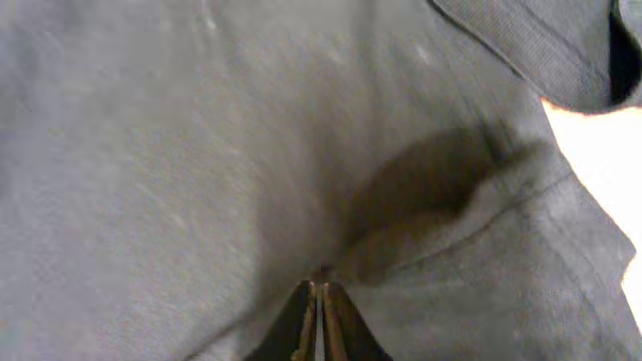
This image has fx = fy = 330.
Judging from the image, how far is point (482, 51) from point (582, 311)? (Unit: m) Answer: Approx. 0.099 m.
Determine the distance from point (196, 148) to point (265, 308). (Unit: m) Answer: Approx. 0.069 m.
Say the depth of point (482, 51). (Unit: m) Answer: Approx. 0.114 m.
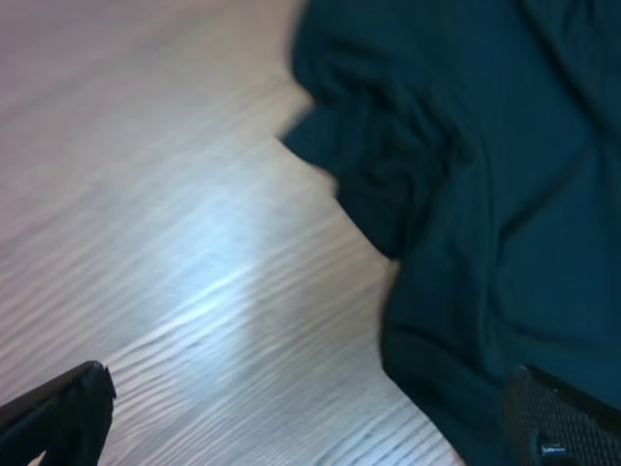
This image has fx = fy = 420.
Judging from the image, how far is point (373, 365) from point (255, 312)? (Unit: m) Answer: Approx. 0.108 m.
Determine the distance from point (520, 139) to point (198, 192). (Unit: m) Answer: Approx. 0.283 m.
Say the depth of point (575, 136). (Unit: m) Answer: Approx. 0.376 m.
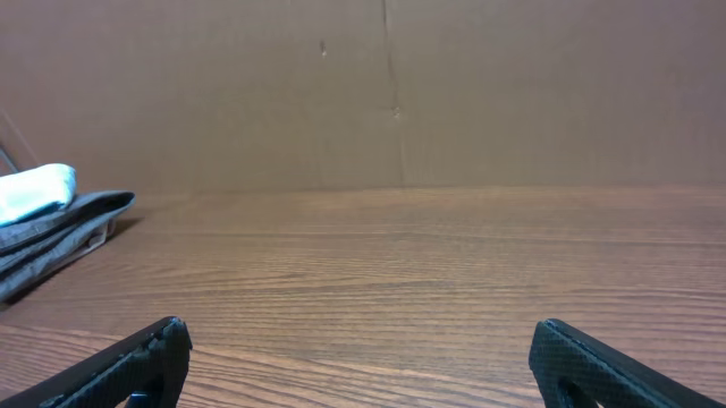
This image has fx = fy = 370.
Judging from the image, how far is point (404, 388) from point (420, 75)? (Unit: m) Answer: Approx. 0.423 m.
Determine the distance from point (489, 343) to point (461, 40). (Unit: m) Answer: Approx. 0.397 m.
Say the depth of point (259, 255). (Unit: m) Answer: Approx. 0.499 m.
